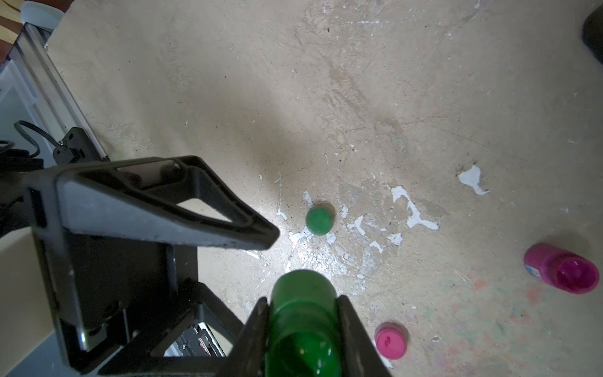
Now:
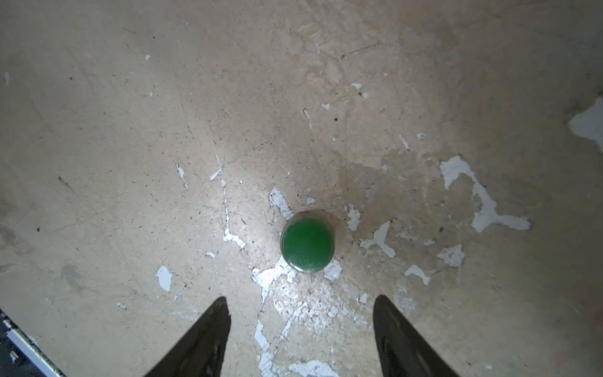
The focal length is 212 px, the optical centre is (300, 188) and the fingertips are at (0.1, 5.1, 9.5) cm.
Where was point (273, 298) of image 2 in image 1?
[298, 250]
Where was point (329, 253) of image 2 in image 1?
[330, 226]
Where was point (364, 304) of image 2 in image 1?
[346, 259]
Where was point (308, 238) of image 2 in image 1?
[319, 217]
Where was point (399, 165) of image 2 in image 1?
[370, 187]
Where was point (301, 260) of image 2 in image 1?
[314, 228]
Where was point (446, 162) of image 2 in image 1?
[394, 188]
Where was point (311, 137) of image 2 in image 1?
[327, 168]
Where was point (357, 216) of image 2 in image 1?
[346, 210]
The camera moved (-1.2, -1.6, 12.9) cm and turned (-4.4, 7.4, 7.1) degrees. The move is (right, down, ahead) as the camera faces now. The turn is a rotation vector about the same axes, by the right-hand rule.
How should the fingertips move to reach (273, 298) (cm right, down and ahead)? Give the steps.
In image 1: (298, 250)
Lens distortion: small
Corrected for the turn = (298, 250) rotated by (4.4, -7.4, -7.1) degrees = (277, 235)
Parallax in y = 235 − 298 = -63 px
Pixels from centre = 235 − 188 = 47 px
Depth = (focal length × move down − pixels from centre × move ahead) ÷ parallax = (212 × (-1.6) − 47 × 12.9) ÷ (-63) = (-339.2 − 606.3) ÷ (-63) = -945.5 ÷ (-63) = 15.0 cm
Right of the camera ≈ -1.9 cm
Down from the camera ≈ 7.3 cm
From the fingertips = (right, down, depth) − fingertips = (-1.9, 7.3, 15.0) − (0.1, 5.1, 9.5) = (-2.0, 2.2, 5.5) cm
Between the fingers? no
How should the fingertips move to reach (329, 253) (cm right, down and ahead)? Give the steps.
In image 1: (330, 226)
Lens distortion: small
Corrected for the turn = (330, 226) rotated by (4.4, -7.4, -7.1) degrees = (306, 207)
Parallax in y = 207 − 253 = -46 px
Pixels from centre = 207 − 188 = 19 px
Depth = (focal length × move down − pixels from centre × move ahead) ÷ parallax = (212 × (-1.6) − 19 × 12.9) ÷ (-46) = (-339.2 − 245.1) ÷ (-46) = -584.3 ÷ (-46) = 12.7 cm
Right of the camera ≈ 1.8 cm
Down from the camera ≈ 3.6 cm
From the fingertips = (right, down, depth) − fingertips = (1.8, 3.6, 12.7) − (0.1, 5.1, 9.5) = (1.7, -1.5, 3.2) cm
Between the fingers? no
